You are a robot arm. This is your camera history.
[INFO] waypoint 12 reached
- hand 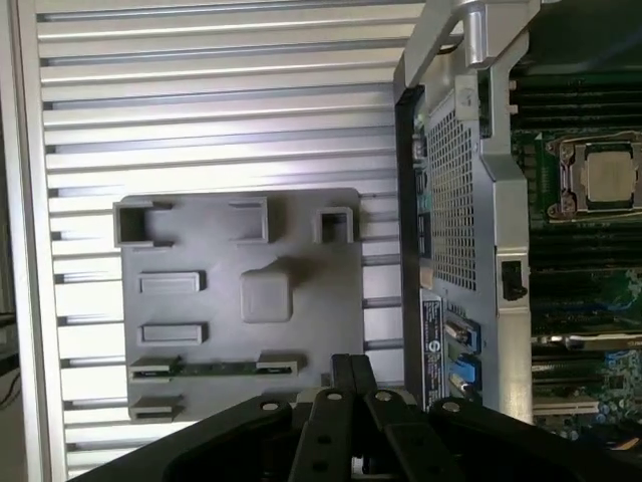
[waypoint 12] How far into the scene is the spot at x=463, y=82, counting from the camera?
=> 20.8 centimeters
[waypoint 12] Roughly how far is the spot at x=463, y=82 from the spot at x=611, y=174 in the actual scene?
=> 21.9 centimeters
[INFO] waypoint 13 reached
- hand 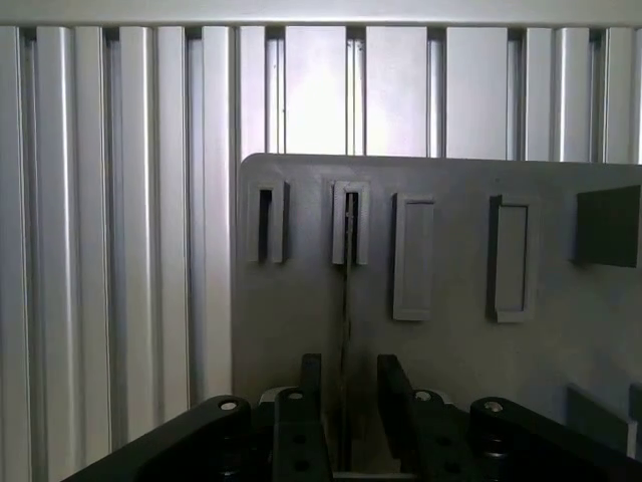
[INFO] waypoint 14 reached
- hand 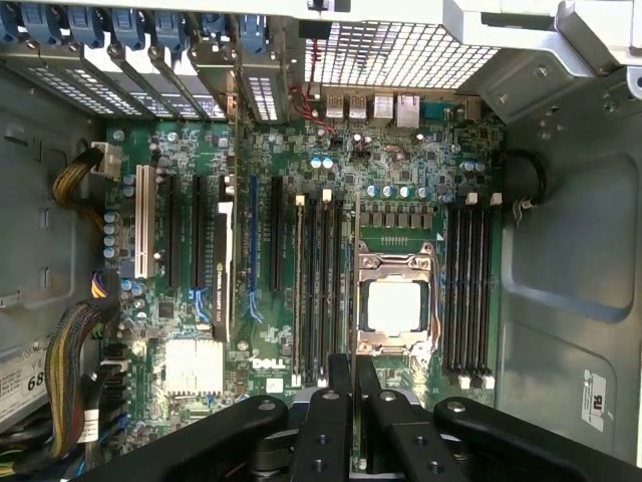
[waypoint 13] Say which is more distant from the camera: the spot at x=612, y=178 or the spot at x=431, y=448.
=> the spot at x=612, y=178
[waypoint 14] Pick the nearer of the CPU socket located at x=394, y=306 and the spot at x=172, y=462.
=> the spot at x=172, y=462
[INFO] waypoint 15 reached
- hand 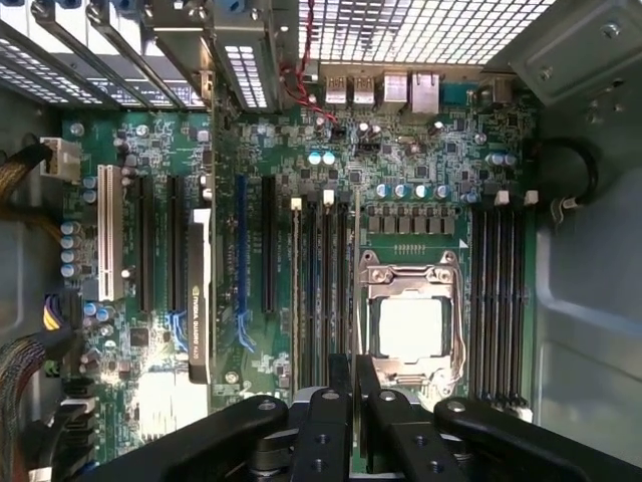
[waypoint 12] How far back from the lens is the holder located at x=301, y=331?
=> 36.0 centimeters
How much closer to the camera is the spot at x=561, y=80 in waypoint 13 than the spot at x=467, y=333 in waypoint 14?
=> 13.4 centimeters
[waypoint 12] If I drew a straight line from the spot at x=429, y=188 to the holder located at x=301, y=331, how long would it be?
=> 16.8 centimeters
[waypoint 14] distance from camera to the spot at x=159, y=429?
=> 31.6 centimeters
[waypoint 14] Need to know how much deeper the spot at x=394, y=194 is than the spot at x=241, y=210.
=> 6.0 centimeters
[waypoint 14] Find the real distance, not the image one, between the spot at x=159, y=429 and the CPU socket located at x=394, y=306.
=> 21.4 centimeters
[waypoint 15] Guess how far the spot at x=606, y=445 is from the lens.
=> 21.5 centimeters
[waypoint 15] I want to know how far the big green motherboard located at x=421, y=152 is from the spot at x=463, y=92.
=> 4.7 centimeters
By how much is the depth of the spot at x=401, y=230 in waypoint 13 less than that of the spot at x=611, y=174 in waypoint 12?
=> 16.0 centimeters
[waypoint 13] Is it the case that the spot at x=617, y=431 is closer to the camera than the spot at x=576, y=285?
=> yes
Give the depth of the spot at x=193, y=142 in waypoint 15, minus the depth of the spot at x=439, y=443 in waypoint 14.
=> 17.9 centimeters
